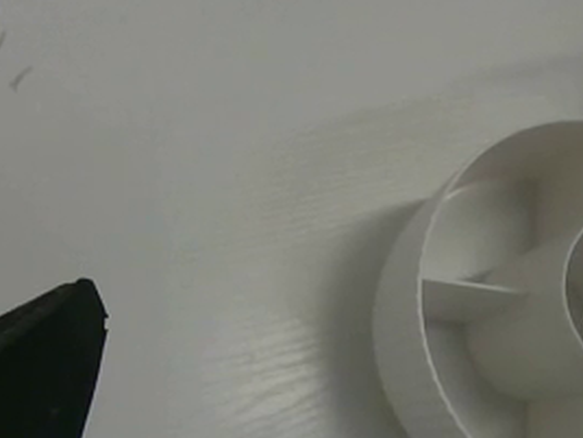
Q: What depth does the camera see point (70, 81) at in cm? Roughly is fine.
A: 39cm from the camera.
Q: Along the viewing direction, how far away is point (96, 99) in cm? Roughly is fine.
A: Maybe 39cm.
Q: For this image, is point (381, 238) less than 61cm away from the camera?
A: yes
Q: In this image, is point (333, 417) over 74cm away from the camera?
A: no
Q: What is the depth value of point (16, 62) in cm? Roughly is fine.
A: Close to 39cm.
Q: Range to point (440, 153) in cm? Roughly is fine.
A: Looks like 41cm.
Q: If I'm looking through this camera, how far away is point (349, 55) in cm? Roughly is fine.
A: About 42cm from the camera.
